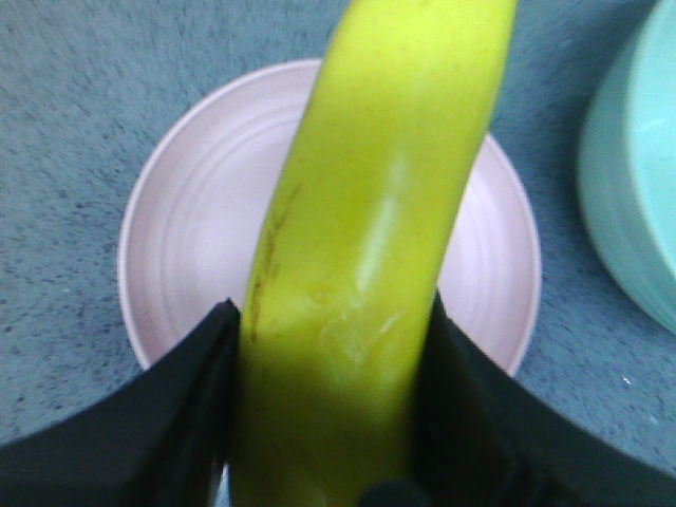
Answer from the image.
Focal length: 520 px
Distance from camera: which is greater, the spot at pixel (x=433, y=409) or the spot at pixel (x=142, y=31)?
The spot at pixel (x=142, y=31), it's more distant.

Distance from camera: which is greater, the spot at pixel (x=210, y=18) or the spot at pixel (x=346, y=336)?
The spot at pixel (x=210, y=18), it's more distant.

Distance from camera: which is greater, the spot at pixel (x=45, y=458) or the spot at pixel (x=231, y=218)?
The spot at pixel (x=231, y=218), it's more distant.

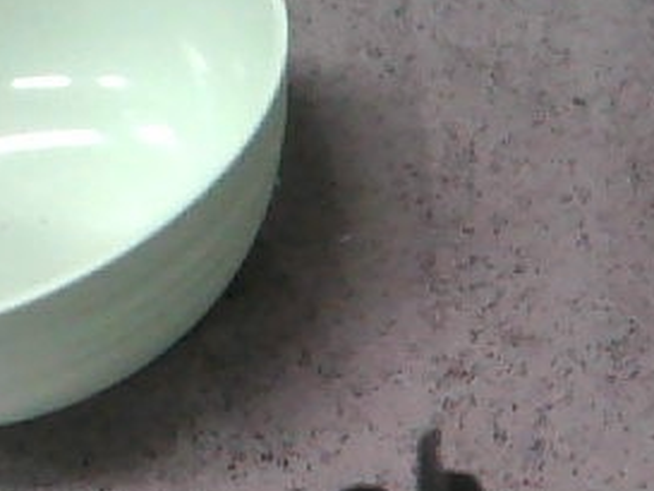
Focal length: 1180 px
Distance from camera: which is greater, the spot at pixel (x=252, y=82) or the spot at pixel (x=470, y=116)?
The spot at pixel (x=470, y=116), it's more distant.

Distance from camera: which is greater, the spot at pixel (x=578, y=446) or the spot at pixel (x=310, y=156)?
The spot at pixel (x=310, y=156), it's more distant.

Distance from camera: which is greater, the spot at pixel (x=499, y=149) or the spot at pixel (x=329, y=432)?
The spot at pixel (x=499, y=149), it's more distant.

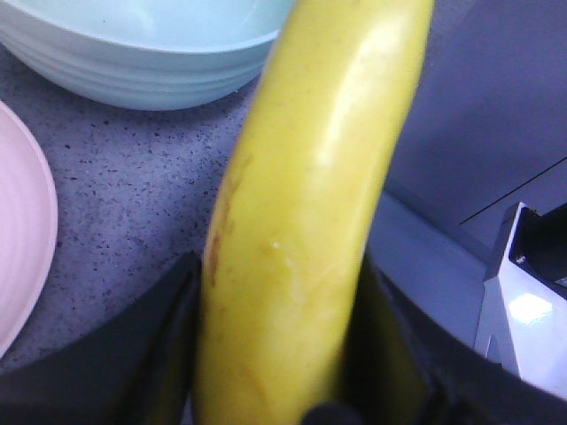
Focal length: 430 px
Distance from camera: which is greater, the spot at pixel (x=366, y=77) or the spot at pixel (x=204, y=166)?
The spot at pixel (x=204, y=166), it's more distant.

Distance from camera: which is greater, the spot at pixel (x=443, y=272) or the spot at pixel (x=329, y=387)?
The spot at pixel (x=443, y=272), it's more distant.

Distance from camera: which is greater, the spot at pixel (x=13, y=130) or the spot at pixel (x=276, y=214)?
The spot at pixel (x=13, y=130), it's more distant.

